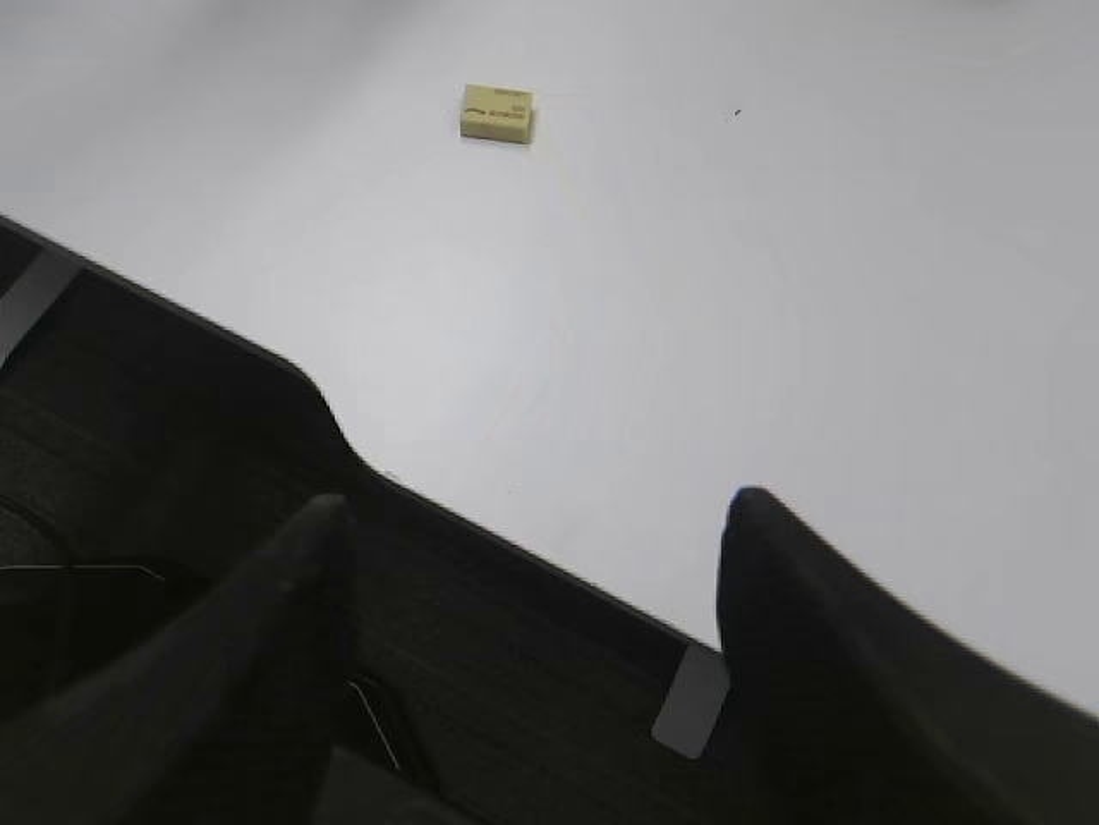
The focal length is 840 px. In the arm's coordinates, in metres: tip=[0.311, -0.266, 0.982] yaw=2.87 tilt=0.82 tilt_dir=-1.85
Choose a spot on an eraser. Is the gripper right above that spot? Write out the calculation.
Eraser: pixel (493, 112)
Spot straight below the gripper: (526, 708)
Error right in the image ~ -0.015 m
Error up in the image ~ 0.234 m
Image right, in the arm's axes = (cos(yaw), sin(yaw)) = (cos(2.87), sin(2.87)) = (-0.963, 0.268)
Image up, in the arm's axes = (-sin(yaw), cos(yaw)) = (-0.268, -0.963)
Move = error right * image right + error up * image up = -0.015 * (-0.963, 0.268) + 0.234 * (-0.268, -0.963) = (-0.048, -0.229) m
Target = tip + move = (0.311, -0.266) + (-0.048, -0.229) = (0.263, -0.495) m
Distance to move = sqrt((-0.048)**2 + (-0.229)**2) = 0.234 m
Lined up (within 0.02 m)? 0.234 >= 0.02, so no
